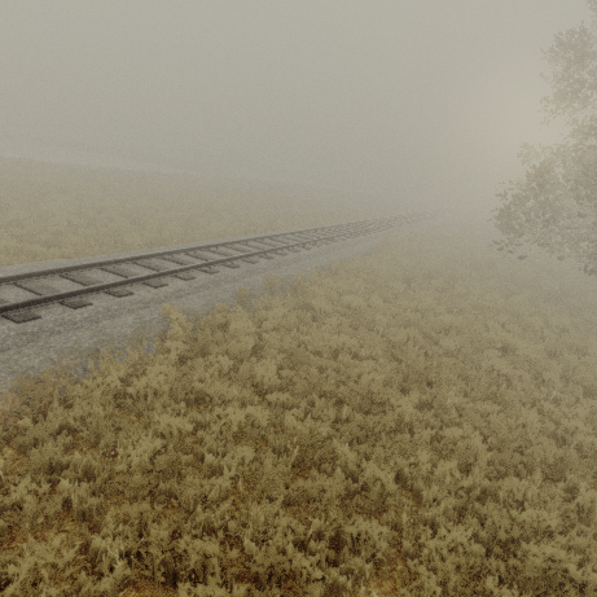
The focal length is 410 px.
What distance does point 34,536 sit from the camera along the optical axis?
513cm

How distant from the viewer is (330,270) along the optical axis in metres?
16.9

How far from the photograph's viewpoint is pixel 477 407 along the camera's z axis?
828 centimetres

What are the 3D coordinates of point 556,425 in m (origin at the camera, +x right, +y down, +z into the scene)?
(5.16, 2.53, 7.95)

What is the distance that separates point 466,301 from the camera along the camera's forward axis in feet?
47.3

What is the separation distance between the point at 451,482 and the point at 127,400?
5.20 meters

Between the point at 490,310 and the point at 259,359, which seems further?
the point at 490,310

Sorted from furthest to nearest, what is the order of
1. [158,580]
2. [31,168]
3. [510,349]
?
[31,168], [510,349], [158,580]

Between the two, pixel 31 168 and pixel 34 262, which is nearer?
pixel 34 262

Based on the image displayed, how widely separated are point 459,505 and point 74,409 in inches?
227

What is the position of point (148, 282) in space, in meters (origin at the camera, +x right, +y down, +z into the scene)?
(-3.84, -0.44, 11.23)

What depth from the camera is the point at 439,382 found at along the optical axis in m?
9.04

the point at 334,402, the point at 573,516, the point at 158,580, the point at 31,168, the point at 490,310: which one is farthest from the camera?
the point at 31,168

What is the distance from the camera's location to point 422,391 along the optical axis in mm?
8713

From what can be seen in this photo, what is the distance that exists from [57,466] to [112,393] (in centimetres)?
162

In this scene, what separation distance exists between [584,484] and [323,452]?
13.7ft

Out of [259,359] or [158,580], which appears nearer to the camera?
[158,580]

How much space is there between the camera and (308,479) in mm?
5772

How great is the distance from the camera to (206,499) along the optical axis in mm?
5527

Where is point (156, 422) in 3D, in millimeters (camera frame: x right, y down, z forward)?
(-2189, 1925, 6907)

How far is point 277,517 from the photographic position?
16.8ft

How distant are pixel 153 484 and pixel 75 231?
567 inches

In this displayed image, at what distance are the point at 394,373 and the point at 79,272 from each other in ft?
27.8
